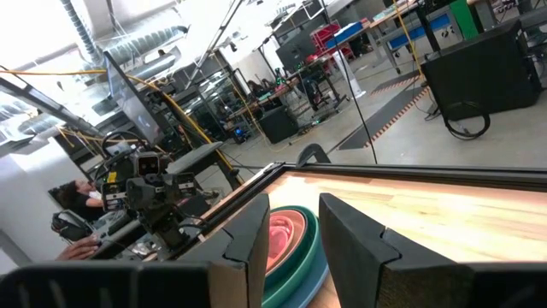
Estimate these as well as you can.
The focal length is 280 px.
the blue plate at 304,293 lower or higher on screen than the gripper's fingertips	lower
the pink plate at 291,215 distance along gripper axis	12.7 inches
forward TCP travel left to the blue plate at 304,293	6.0 inches
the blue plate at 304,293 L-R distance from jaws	right by 1.1 inches
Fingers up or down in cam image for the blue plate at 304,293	down
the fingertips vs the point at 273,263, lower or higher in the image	higher
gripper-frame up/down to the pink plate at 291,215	down by 8.4 inches
